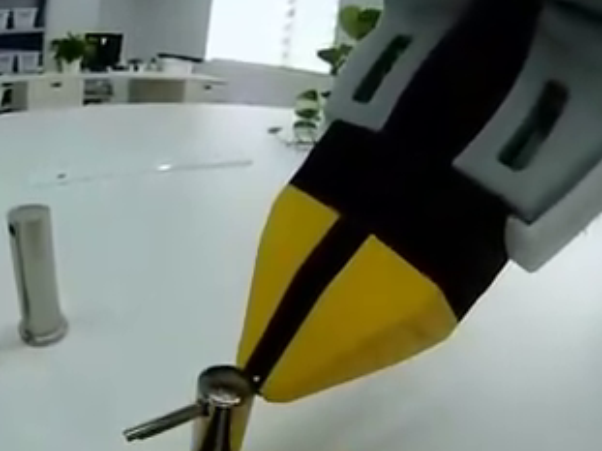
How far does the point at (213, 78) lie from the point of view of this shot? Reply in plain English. From where the picture was taken, the point at (213, 78) is about 326.1 cm away.
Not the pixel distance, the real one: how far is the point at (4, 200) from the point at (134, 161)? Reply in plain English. The distance separating the point at (4, 200) and the point at (134, 161) is roughly 18.6 cm.
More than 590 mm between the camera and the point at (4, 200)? no
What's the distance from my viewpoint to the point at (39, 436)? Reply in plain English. From the viewpoint of this photo, the point at (39, 436) is 11.4 cm away.
